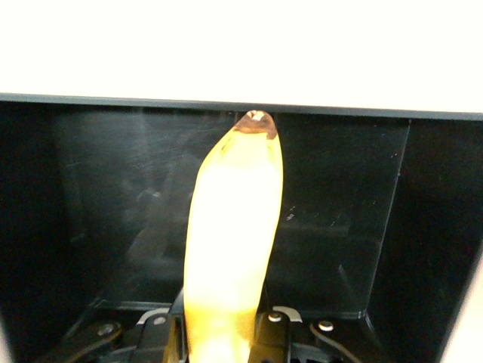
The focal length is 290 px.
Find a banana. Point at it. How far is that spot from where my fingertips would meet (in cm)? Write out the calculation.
Where the fingertips would meet: pixel (225, 295), depth ≈ 16.4 cm
Banana: pixel (230, 249), depth ≈ 10.6 cm
Ahead = object depth - fingertip depth = 10.6 - 16.4 = -5.8 cm
Right of the fingertips ≈ 0.6 cm
Down from the fingertips ≈ -3.9 cm
Distance = sqrt(ahead^2 + right^2 + down^2) = sqrt((-5.8)^2 + 0.6^2 + (-3.9)^2) = 7.0 cm
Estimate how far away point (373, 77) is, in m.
0.197
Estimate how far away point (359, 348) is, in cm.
9.6
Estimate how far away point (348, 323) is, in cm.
30.6
